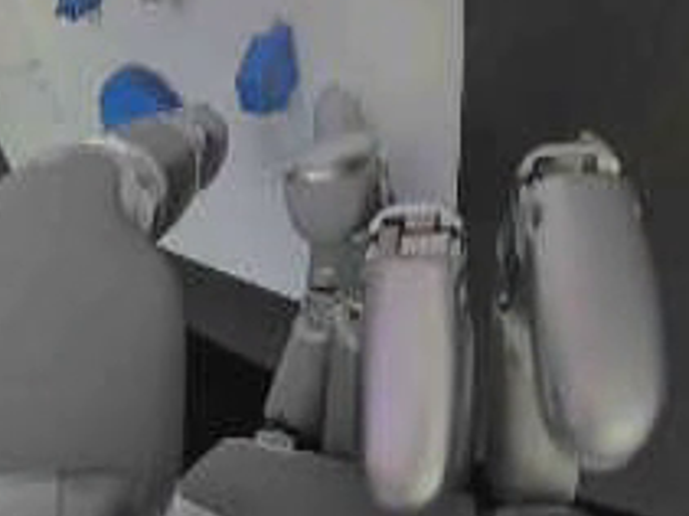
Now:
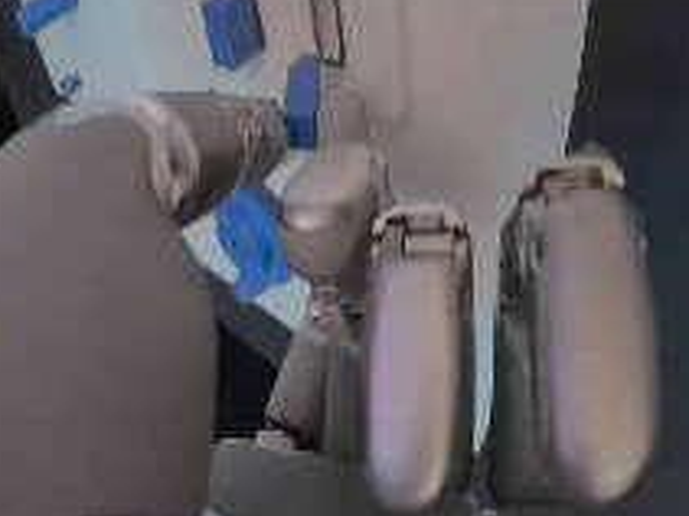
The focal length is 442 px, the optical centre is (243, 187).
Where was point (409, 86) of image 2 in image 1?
out of view
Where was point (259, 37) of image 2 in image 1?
out of view
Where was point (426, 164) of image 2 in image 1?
out of view
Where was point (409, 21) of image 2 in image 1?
out of view
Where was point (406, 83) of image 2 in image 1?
out of view
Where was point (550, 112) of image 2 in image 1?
out of view
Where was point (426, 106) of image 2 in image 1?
out of view
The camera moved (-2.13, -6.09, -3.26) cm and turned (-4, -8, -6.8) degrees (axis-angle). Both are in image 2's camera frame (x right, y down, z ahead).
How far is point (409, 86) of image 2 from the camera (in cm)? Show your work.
In image 1: out of view, so can't triangulate
Depth by eye ≈ 13.6 cm
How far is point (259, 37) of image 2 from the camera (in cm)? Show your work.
In image 1: out of view, so can't triangulate
Depth by eye ≈ 16.3 cm
